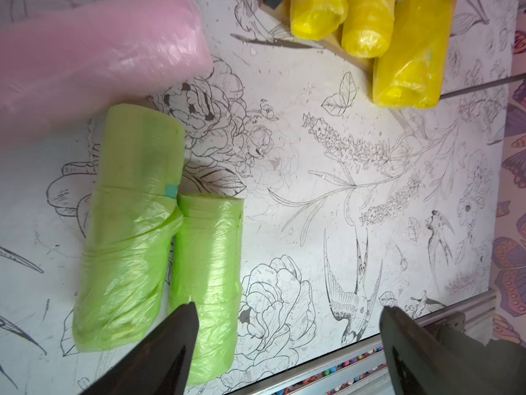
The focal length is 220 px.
Prompt: With the picture turned half a revolution, where would the gripper lie relative to the pink roll located at [67, 63], left or right?
Response: left

Prompt: Suppose a robot labels objects in order along a horizontal pass, and the teal sticker located at [171, 189] gets a later label than the pink roll located at [67, 63]. Did it start at the left or right?
Response: left

Prompt: Which direction, right or left, do you sweep the green roll located at [134, 211] to get it farther from the gripper, as the camera sees it?
Response: left

Prompt: Suppose the image is rotated 180 degrees. Which of the green roll located at [134, 211] or the pink roll located at [67, 63] would end up nearer the bottom edge?
Response: the pink roll

Prompt: Suppose you trimmed away the left half of the picture. Would most of the green roll located at [134, 211] remain?
Response: no

